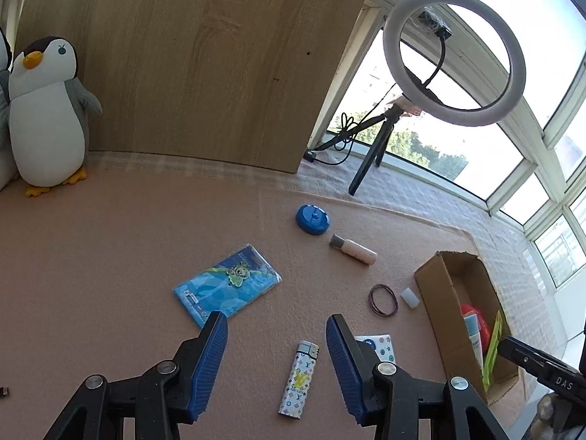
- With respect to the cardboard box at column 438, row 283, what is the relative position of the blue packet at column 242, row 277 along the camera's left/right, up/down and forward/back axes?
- Left by 28.7cm, up by 2.0cm, back by 5.7cm
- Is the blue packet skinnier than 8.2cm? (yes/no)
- Yes
